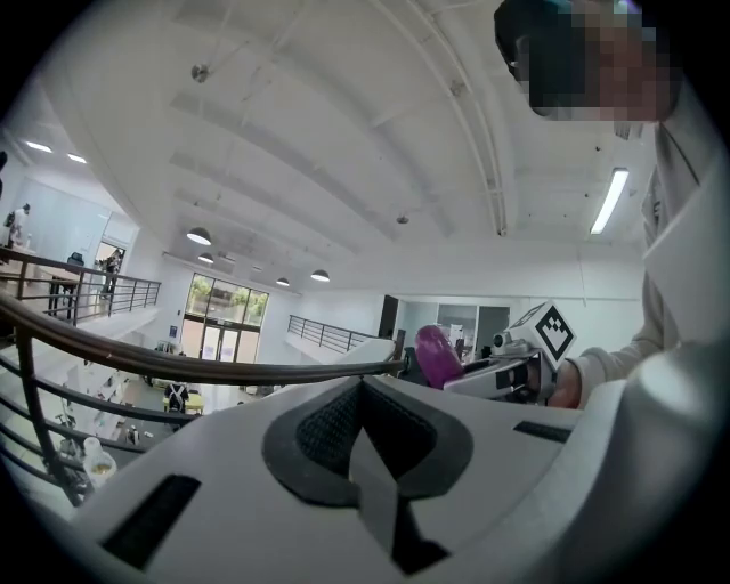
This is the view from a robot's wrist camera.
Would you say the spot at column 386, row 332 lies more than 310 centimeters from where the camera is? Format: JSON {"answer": true}
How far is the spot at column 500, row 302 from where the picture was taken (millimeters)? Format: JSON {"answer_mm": 4023}
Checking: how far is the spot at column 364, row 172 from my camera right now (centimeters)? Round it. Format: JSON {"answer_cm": 288}
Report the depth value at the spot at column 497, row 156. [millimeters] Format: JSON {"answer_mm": 1482}
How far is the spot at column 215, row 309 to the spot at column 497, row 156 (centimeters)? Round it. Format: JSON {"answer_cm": 950}
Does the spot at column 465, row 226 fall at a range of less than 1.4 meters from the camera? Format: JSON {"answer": false}
